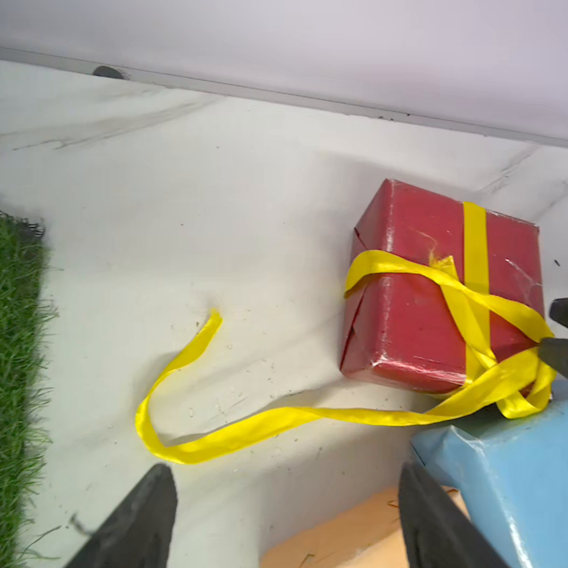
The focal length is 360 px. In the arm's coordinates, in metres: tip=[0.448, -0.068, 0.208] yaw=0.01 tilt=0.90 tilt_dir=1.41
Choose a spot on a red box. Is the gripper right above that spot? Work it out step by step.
Red box: at (404, 343)
Going straight down, the gripper lands at: (239, 461)
Error right in the image ≈ 0.098 m
Error up in the image ≈ 0.067 m
Image right, in the arm's axes = (cos(yaw), sin(yaw)) = (cos(0.01), sin(0.01)) = (1.000, 0.010)
Image up, in the arm's axes = (-sin(yaw), cos(yaw)) = (-0.010, 1.000)
Move = error right × image right + error up × image up = 0.098 × (1.000, 0.010) + 0.067 × (-0.010, 1.000) = (0.097, 0.068) m
Target = tip + move = (0.448, -0.068) + (0.097, 0.068) = (0.545, 0.000) m
Distance to move = √(0.097² + 0.068²) = 0.118 m
Lined up (within 0.02 m)? 0.118 ≥ 0.02, so no
